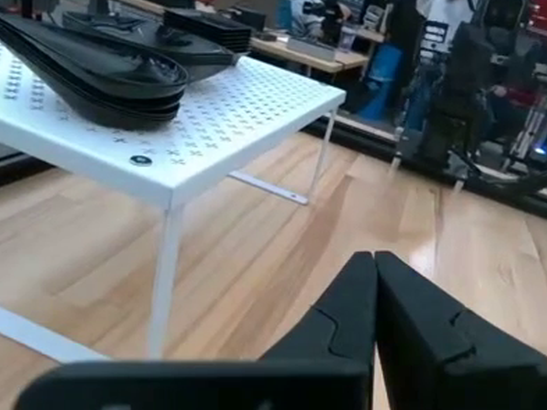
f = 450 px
1. quick check: the teardrop plate near (95, 61) or pixel (384, 403) closer to cam?
The teardrop plate near (95, 61).
2. Give the depth of pixel (309, 177) relative to the camera. A rough figure will do.
61 cm.
3. Quick one: pixel (93, 85) nearer the lens than pixel (291, 195)? Reply YES or NO.
YES.
